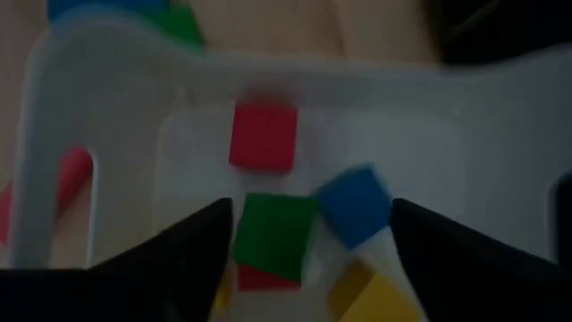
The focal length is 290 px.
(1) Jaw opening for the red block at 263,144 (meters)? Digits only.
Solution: 0.030
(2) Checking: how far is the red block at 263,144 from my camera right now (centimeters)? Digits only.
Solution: 13.8
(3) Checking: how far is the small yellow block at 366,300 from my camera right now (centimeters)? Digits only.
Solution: 13.1
